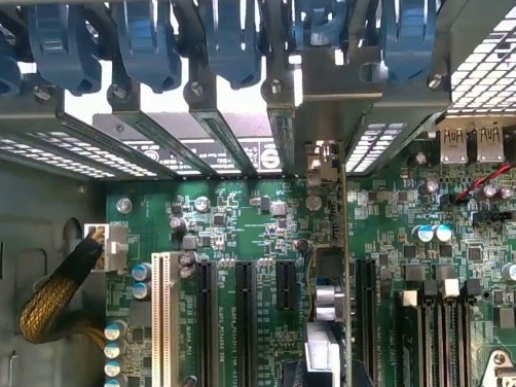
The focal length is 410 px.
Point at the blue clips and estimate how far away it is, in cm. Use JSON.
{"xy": [149, 43], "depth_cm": 8.9}
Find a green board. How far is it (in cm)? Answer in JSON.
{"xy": [219, 217], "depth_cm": 21.4}
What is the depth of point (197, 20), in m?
0.09
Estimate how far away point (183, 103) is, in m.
0.11
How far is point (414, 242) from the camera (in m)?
0.21
